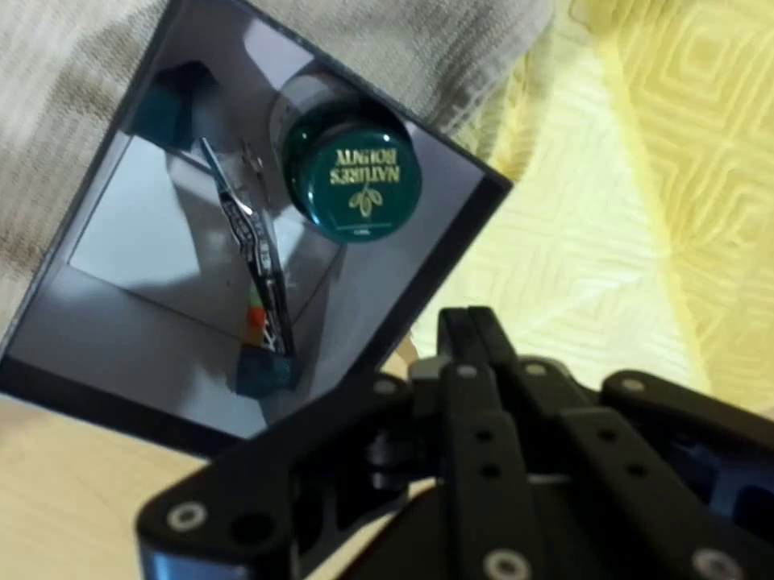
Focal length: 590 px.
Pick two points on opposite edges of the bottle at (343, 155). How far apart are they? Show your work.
Real size ≈ 4.6 cm
Edge pixels: (283, 176), (407, 134)
Apparent size = √((407 - 283)² + (176 - 134)²) = 131 px
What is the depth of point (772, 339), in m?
0.427
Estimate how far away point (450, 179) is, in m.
0.206
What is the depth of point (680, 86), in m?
0.317
